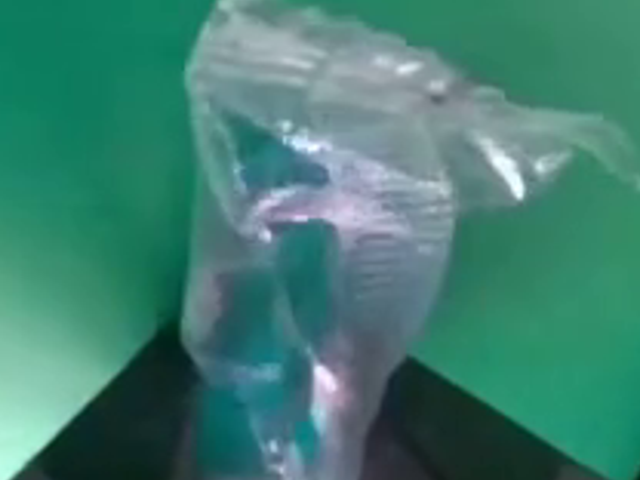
| depth to the spot at pixel 81,124 | 90 mm |
| depth to the spot at pixel 180,466 | 79 mm |
| depth to the spot at pixel 210,170 | 93 mm |
